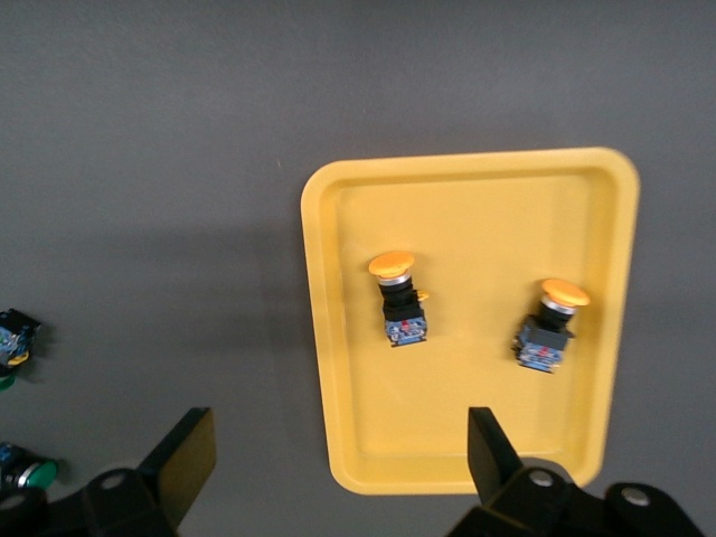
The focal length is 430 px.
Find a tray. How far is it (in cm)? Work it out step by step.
Position in the image: (470, 213)
Edge pixels: (315, 332), (622, 315)
Span in the image = √((622 - 315)² + (332 - 315)²) = 307 px
True span ≈ 26.8 cm
Depth = focal length × true span / span in the image = 430 × 26.8 / 307 = 37.5 cm
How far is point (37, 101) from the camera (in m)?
0.37
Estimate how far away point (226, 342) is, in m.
0.43
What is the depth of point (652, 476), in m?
0.45
